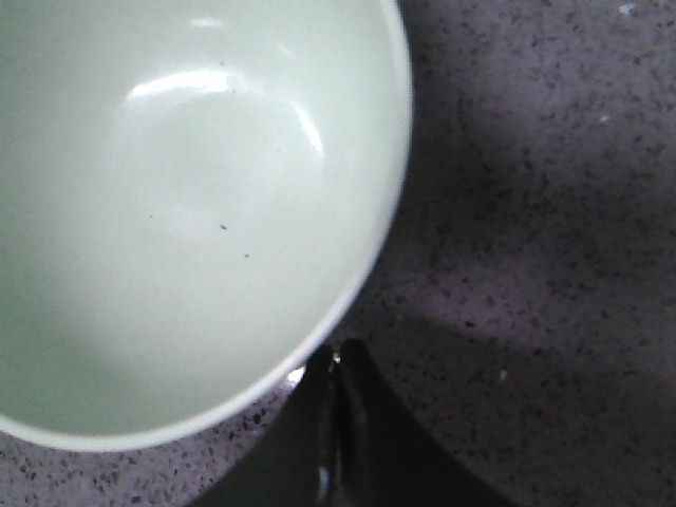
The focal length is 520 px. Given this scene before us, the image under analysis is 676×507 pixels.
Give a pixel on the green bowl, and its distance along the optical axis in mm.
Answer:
(180, 211), 165 mm

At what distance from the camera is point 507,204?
0.484 ft

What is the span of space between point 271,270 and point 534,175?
8.0 centimetres

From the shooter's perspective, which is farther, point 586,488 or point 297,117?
point 297,117

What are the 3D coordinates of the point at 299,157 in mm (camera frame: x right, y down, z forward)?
(-11, -25, 158)

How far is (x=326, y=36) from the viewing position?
0.137 m

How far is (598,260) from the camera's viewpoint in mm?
141

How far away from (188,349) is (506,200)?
0.318ft

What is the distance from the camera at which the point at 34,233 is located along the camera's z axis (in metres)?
0.154

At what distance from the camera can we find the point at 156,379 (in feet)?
0.420

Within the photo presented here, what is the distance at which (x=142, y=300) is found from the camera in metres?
0.155

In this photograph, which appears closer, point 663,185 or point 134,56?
point 663,185

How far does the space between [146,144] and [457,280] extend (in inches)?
4.18

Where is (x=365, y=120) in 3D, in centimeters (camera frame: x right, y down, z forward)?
(0.8, -3.0, 13.0)

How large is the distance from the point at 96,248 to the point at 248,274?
4.8cm

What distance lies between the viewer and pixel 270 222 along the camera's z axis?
15.8cm

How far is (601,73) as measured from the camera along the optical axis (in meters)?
0.146
